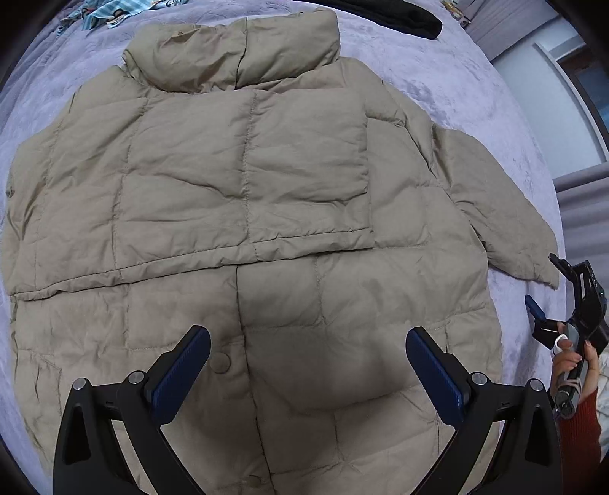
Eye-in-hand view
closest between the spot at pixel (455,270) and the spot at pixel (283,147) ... spot at pixel (283,147)
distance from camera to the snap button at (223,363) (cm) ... 14
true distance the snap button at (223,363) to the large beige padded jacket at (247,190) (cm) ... 12
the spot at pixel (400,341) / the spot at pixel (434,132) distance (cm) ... 22
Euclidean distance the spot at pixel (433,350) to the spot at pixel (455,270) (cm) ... 13
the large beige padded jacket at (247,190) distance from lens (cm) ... 15
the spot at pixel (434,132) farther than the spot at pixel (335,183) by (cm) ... 5
